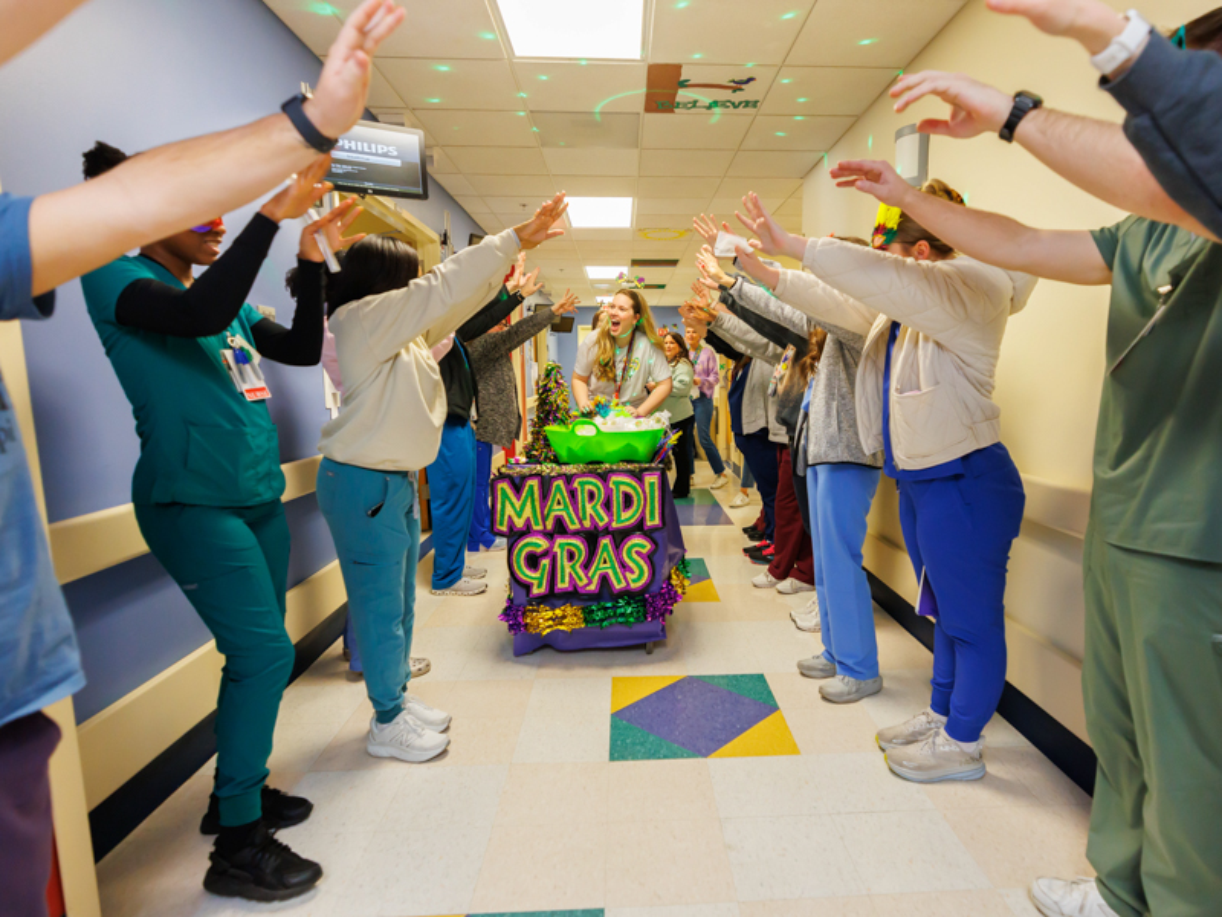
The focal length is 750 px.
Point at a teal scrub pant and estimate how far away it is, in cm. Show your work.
Position in the image: (240, 625)
Edge pixels: (216, 506), (258, 815)
Size in pixels = √((258 - 216)² + (815 - 506)²) = 312 px
True size ≈ 75.3 cm
Depth = focal length · true size / size in pixels = 750 · 75.3 / 312 = 181.0 cm
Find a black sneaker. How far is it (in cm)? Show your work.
Position in the image: (260, 870)
Edge pixels: (208, 870), (321, 870)
Size in pixels = 321 - 208 = 113 px
True size ≈ 27.5 cm
Depth = focal length · true size / size in pixels = 750 · 27.5 / 113 = 182.5 cm
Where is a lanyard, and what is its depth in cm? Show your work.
Position in the image: (625, 362)
Edge pixels: (616, 399), (636, 326)
Size in pixels = √((636 - 616)² + (399 - 326)²) = 76 px
True size ≈ 41.2 cm
Depth = focal length · true size / size in pixels = 750 · 41.2 / 76 = 406.6 cm
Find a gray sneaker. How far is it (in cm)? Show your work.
Position in the image: (937, 760)
Edge pixels: (888, 760), (982, 760)
Size in pixels = 982 - 888 = 94 px
True size ≈ 27.4 cm
Depth = focal length · true size / size in pixels = 750 · 27.4 / 94 = 218.6 cm
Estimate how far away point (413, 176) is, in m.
3.298
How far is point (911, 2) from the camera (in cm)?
304.4
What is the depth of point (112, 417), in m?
2.150
